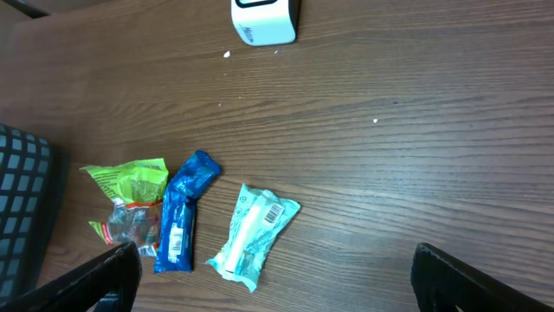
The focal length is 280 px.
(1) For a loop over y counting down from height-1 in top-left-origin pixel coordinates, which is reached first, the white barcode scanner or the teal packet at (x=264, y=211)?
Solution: the teal packet
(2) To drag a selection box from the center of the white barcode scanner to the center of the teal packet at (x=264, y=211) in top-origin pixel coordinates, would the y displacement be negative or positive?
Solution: positive
